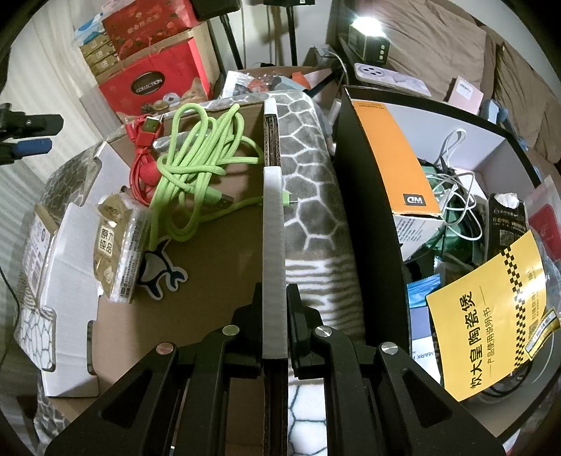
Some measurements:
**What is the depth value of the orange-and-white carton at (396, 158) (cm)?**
12.7 centimetres.

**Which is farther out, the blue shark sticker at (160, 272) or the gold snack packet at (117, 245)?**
The blue shark sticker.

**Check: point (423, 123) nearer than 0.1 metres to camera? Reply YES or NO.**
NO.

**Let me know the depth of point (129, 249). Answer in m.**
0.127 metres.

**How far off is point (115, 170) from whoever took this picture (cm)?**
17.4 centimetres.

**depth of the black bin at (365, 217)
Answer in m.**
0.138 metres.

